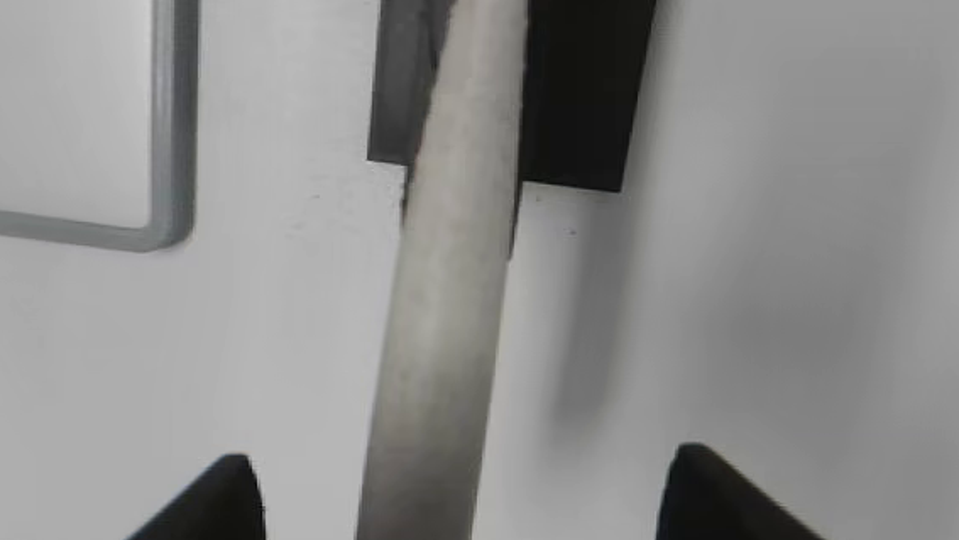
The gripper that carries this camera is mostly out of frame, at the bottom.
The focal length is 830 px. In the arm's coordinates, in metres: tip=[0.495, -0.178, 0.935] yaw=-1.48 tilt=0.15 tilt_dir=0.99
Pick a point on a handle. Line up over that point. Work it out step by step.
Handle: pixel (435, 361)
Spot straight below the gripper: (468, 492)
Gap right in the picture: about -0.005 m
Gap up in the picture: about 0.021 m
Picture right, in the arm's axes = (cos(yaw), sin(yaw)) = (cos(-1.48), sin(-1.48)) = (0.091, -0.996)
Picture up, in the arm's axes = (-sin(yaw), cos(yaw)) = (0.996, 0.091)
Move = gap right * picture right + gap up * picture up = -0.005 * (0.091, -0.996) + 0.021 * (0.996, 0.091) = (0.020, 0.007) m
New position = tip + move = (0.495, -0.178) + (0.020, 0.007) = (0.515, -0.171) m
Distance to move = sqrt(0.020^2 + 0.007^2) = 0.021 m
Lined up to begin with (within 0.02 m)? 0.021 >= 0.02, so no
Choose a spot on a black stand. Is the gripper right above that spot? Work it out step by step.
Black stand: pixel (587, 71)
Spot straight below the gripper: (468, 492)
Gap right in the picture: about 0.021 m
Gap up in the picture: about 0.060 m
Picture right, in the arm's axes = (cos(yaw), sin(yaw)) = (cos(-1.48), sin(-1.48)) = (0.091, -0.996)
Picture up, in the arm's axes = (-sin(yaw), cos(yaw)) = (0.996, 0.091)
Move = gap right * picture right + gap up * picture up = 0.021 * (0.091, -0.996) + 0.060 * (0.996, 0.091) = (0.062, -0.015) m
New position = tip + move = (0.495, -0.178) + (0.062, -0.015) = (0.557, -0.193) m
Distance to move = sqrt(0.062^2 + (-0.015)^2) = 0.064 m
Lined up (within 0.02 m)? 0.064 >= 0.02, so no
